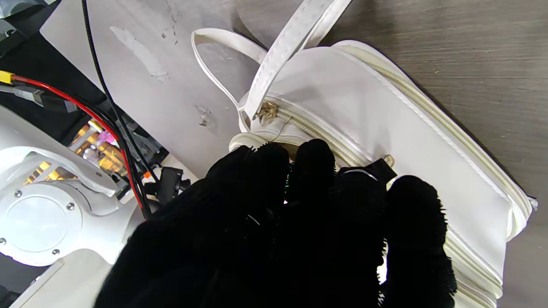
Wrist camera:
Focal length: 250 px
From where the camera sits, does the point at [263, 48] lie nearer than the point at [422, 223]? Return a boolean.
False

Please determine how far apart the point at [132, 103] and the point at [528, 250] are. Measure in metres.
0.827 meters.

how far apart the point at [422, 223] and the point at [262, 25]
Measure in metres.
0.195 meters.

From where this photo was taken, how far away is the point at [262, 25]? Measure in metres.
0.218 meters.

